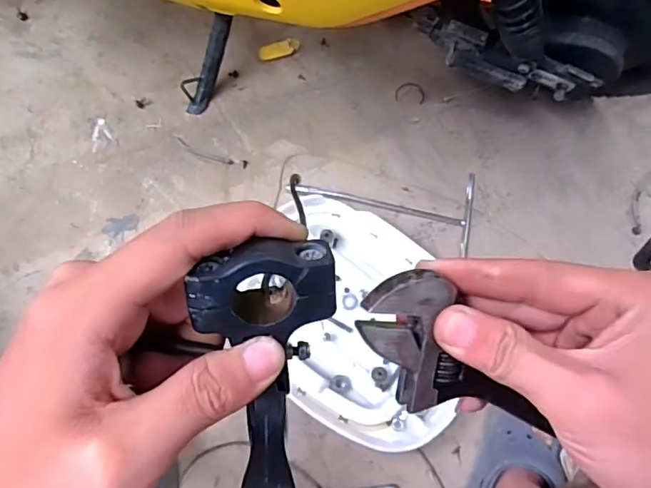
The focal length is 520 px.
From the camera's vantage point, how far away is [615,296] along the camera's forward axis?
0.623ft

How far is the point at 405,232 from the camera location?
2.568 ft

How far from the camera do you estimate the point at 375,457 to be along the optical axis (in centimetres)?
66.5

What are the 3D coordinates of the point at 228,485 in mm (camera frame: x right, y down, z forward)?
(-123, 306, 662)

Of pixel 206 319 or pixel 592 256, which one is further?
pixel 592 256

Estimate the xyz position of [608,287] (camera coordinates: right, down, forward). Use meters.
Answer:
(0.104, 0.016, 0.191)

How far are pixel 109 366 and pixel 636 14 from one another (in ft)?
2.308

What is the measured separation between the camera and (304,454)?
2.191 ft

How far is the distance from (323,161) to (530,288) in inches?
25.44

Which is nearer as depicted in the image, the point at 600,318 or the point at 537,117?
the point at 600,318

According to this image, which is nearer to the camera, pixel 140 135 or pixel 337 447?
pixel 337 447

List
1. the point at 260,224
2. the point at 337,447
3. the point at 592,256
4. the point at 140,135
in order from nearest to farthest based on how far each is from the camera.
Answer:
the point at 260,224 < the point at 337,447 < the point at 592,256 < the point at 140,135

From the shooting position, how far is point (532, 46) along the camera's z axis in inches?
23.81

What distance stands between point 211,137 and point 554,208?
547mm

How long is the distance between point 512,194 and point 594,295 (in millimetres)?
656

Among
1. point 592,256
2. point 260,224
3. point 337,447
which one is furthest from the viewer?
point 592,256

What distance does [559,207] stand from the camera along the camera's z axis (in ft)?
2.617

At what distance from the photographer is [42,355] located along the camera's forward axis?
0.155m

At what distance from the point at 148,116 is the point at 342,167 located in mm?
329

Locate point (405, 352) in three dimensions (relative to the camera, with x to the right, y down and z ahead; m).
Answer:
(0.031, 0.042, 0.205)

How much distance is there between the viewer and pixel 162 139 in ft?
2.751

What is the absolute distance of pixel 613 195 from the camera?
79.9cm

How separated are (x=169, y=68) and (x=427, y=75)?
43.8cm
